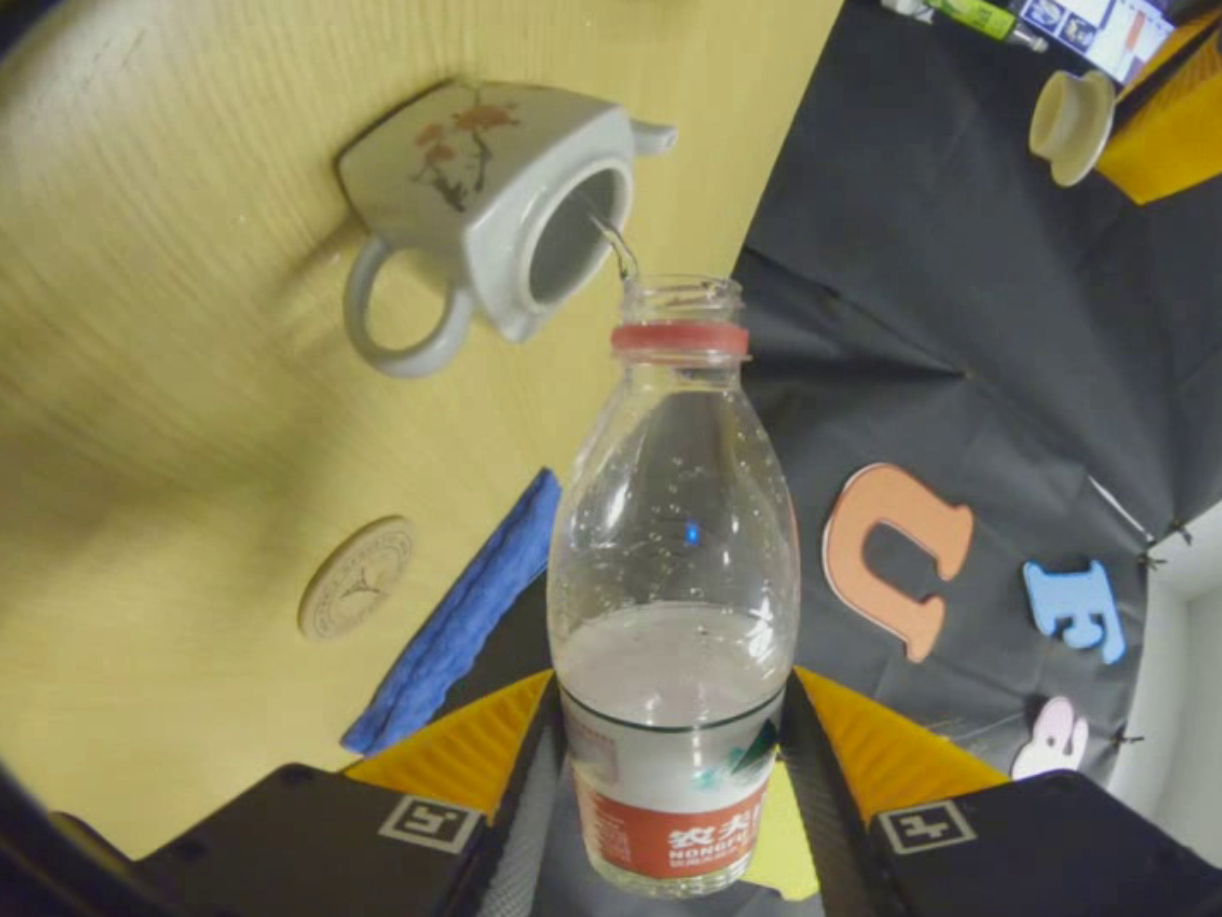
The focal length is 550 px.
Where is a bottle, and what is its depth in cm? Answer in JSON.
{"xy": [674, 549], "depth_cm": 10.8}
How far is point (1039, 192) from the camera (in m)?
0.763
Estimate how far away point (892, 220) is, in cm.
81.1
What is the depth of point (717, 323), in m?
0.114
